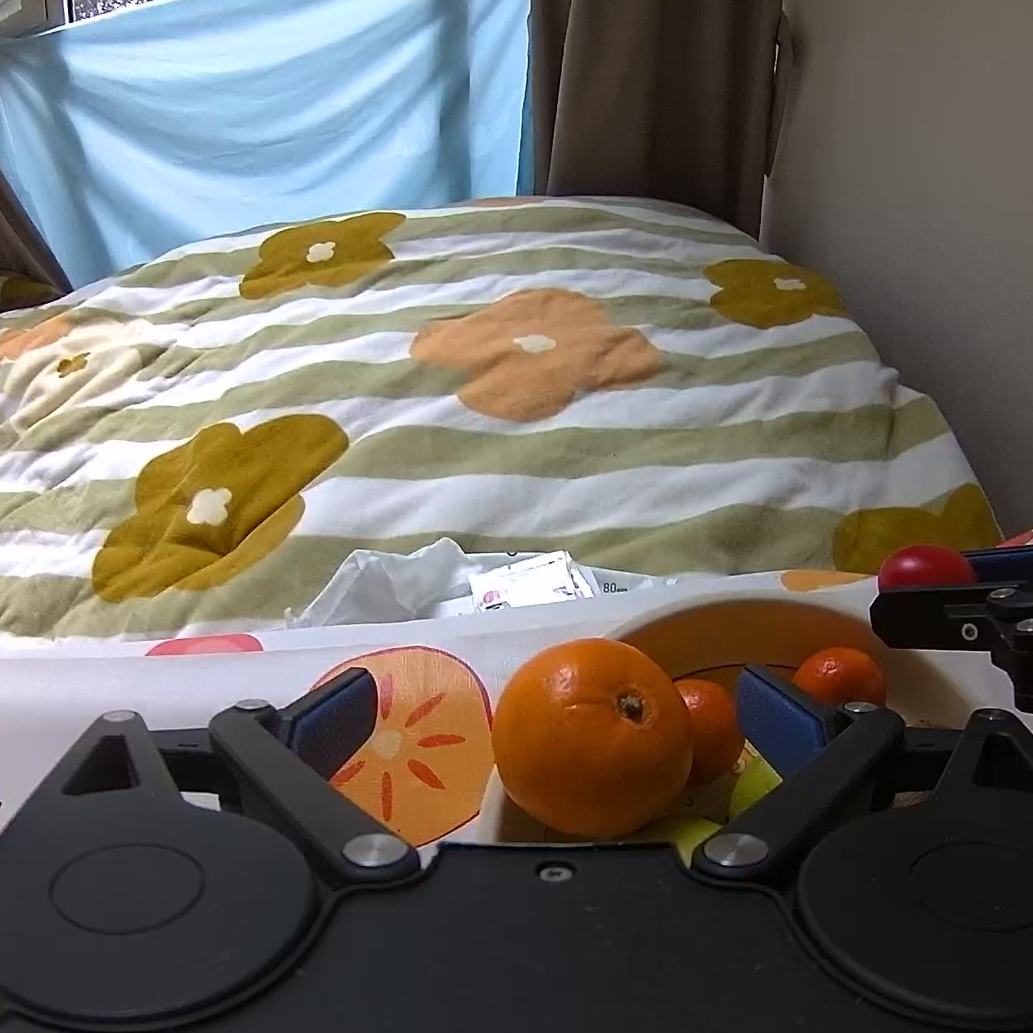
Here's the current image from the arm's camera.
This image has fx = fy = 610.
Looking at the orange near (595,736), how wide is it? 5.5 cm
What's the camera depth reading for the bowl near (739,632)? 22.6 cm
